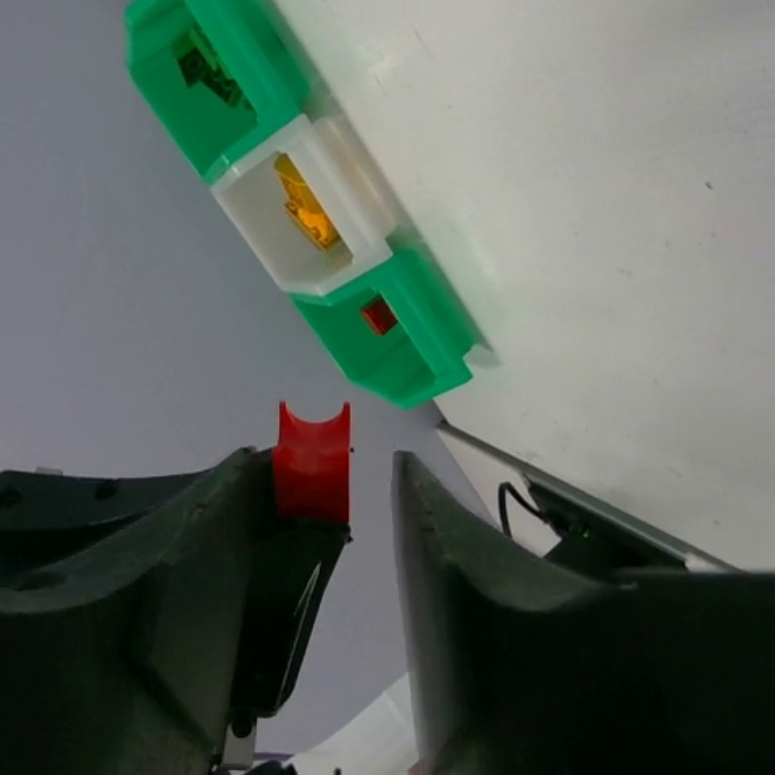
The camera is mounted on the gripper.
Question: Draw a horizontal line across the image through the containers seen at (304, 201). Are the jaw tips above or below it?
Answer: In the image, the jaw tips are below the containers seen at (304, 201).

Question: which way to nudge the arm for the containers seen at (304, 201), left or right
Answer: Left, judging by the image.

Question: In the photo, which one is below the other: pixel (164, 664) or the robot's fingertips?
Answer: Pixel (164, 664) appears below the robot's fingertips in the photo.

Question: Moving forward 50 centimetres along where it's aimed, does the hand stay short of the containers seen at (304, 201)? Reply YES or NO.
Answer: NO

